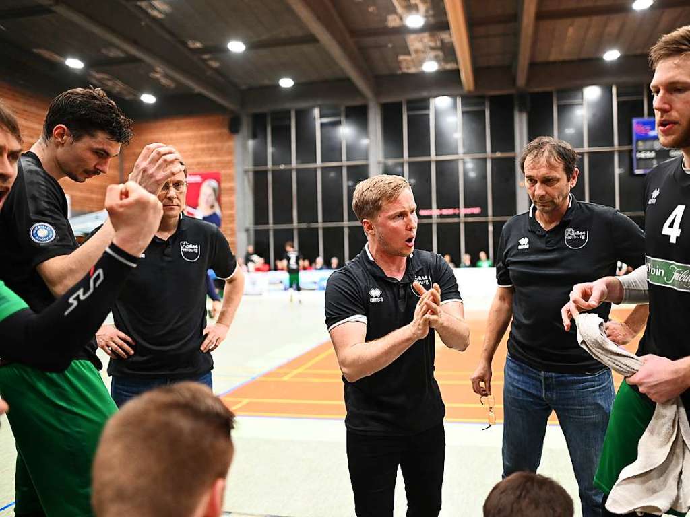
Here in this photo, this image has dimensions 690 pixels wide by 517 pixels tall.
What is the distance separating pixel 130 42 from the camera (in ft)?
54.0

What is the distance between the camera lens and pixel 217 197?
80.8 ft

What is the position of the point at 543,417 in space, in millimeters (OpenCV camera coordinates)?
(1093, 874, 3006)

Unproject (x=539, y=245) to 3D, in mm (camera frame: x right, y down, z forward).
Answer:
(1081, -73, 3035)

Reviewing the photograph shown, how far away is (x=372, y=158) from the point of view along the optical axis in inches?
919

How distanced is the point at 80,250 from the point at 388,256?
1.34 meters

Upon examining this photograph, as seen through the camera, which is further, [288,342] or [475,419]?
[288,342]

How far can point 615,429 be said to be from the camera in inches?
89.0

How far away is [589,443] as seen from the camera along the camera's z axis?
9.21ft

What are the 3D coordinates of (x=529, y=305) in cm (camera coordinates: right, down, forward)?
(102, 26, 301)

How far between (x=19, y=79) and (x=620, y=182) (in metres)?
22.6

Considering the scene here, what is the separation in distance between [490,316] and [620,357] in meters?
1.37

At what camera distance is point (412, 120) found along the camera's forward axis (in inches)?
915

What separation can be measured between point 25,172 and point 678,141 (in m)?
2.50

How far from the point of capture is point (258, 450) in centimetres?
468

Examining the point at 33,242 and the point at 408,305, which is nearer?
the point at 33,242

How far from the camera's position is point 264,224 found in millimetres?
24953

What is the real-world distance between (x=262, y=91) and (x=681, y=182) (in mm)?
23715

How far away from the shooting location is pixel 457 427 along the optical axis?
517cm

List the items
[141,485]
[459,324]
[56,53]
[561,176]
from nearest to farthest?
[141,485], [459,324], [561,176], [56,53]

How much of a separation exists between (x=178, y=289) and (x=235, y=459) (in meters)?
1.97

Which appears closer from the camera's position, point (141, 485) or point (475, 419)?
point (141, 485)

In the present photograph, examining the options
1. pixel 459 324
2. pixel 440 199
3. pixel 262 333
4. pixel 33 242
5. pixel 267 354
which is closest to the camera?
pixel 33 242
